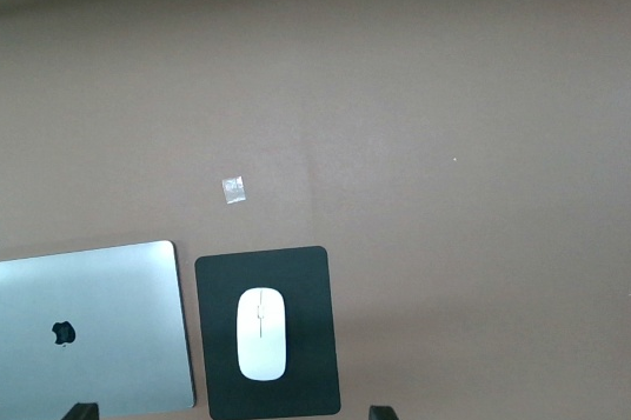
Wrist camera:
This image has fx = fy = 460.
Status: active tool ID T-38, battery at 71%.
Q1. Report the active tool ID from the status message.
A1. T-38

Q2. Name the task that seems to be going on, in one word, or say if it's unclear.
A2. Unclear

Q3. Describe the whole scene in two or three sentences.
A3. A silver laptop with a dark apple logo lies closed on a plain brownish surface, next to a dark mouse pad with a white mouse on it. A small shiny scrap lies on the surface above them, and the rest of the surface is mostly empty.

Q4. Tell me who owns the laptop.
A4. Can't tell from the photo

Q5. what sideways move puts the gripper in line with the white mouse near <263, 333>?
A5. 0.009 meters right

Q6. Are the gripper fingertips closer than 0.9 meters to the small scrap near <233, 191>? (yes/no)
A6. yes

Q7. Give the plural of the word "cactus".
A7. Cacti or cactuses

